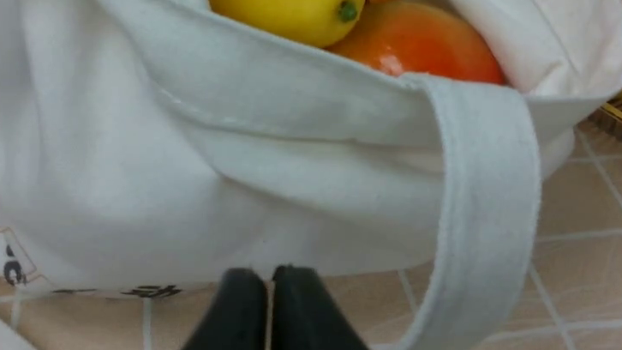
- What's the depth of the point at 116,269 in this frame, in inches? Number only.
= 8.3
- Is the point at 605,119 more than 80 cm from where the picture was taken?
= No
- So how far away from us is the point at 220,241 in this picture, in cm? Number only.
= 20.6
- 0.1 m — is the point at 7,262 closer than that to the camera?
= No
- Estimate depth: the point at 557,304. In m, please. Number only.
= 0.289
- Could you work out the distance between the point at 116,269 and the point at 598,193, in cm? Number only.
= 20.7
